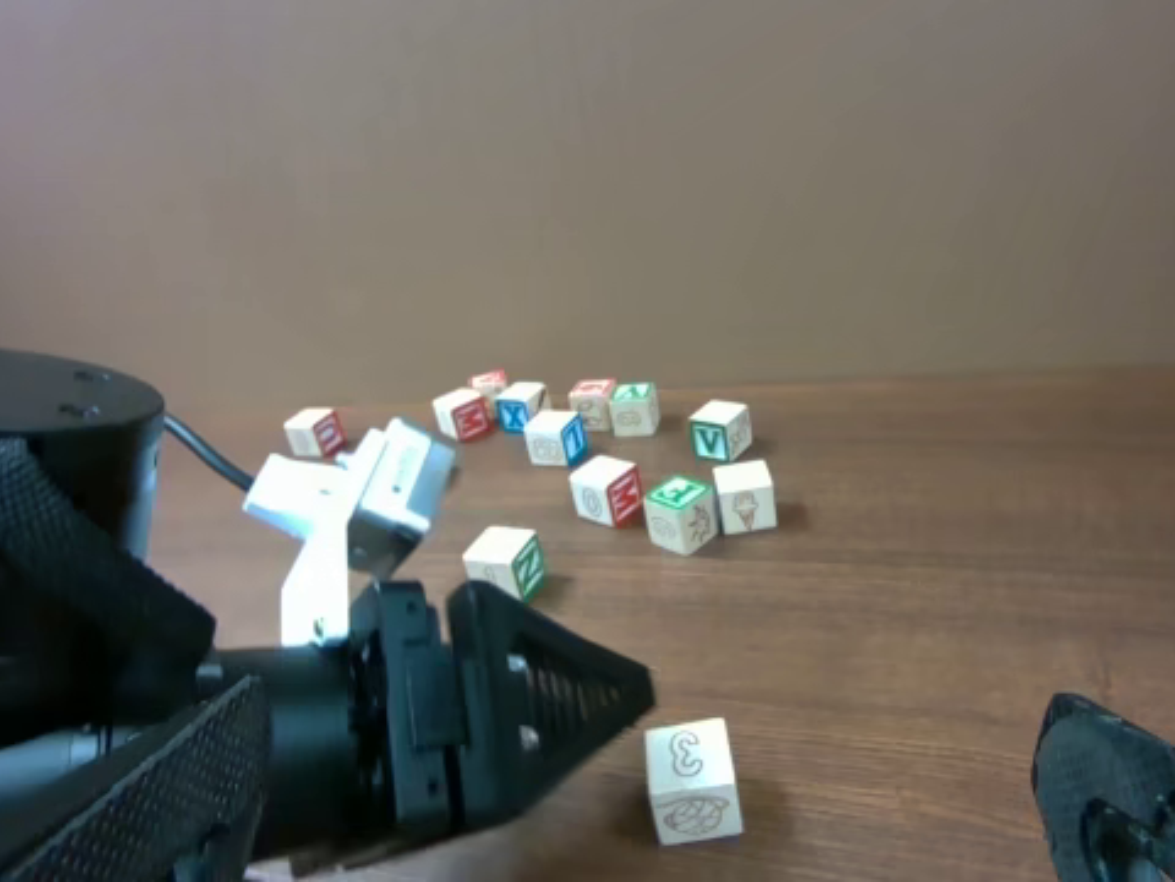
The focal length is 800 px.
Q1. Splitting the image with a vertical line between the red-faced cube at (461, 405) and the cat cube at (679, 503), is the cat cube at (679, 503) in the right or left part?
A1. right

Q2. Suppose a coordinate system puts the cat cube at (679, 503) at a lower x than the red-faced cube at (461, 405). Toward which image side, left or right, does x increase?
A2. left

